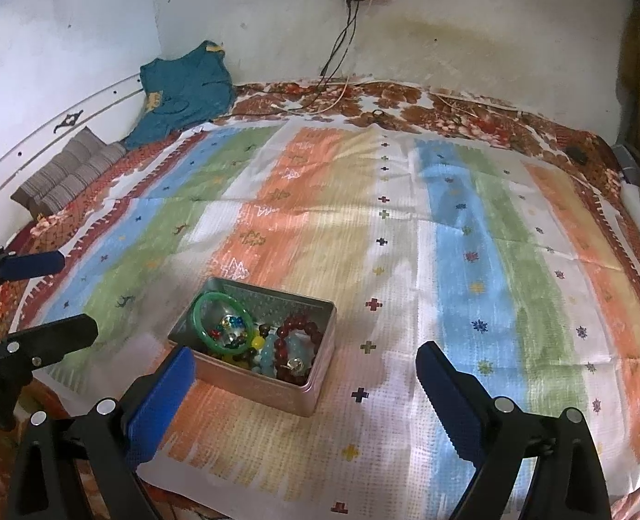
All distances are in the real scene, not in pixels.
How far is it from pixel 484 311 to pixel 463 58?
3.191 feet

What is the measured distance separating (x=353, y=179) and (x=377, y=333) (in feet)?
1.085

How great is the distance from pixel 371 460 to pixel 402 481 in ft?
0.112

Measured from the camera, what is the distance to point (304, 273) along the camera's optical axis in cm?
37.3

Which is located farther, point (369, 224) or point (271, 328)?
point (369, 224)

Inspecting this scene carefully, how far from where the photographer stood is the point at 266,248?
16.10 inches

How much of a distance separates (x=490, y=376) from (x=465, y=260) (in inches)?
7.00

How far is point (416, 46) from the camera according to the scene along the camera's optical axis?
0.778 metres

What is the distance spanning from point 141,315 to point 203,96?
0.910 m

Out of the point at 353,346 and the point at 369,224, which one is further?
the point at 369,224

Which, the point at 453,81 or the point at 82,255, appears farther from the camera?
the point at 453,81

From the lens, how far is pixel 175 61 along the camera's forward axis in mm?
914

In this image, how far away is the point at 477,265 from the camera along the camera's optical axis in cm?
36.9

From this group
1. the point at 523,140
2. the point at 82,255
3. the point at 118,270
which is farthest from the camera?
the point at 523,140

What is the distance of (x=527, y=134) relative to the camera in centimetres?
70.8

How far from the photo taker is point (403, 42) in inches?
30.75

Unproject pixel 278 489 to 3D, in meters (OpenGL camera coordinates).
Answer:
(-0.033, -0.188, -0.175)

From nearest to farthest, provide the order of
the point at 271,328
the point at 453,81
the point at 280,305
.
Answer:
the point at 280,305
the point at 271,328
the point at 453,81

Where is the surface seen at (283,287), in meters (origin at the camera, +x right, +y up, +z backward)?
(-0.047, -0.034, -0.357)

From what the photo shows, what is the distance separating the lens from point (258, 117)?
2.717ft

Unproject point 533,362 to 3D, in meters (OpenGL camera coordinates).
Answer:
(0.262, -0.120, -0.255)

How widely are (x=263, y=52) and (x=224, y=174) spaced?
0.770 meters

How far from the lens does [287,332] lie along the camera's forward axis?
295 millimetres
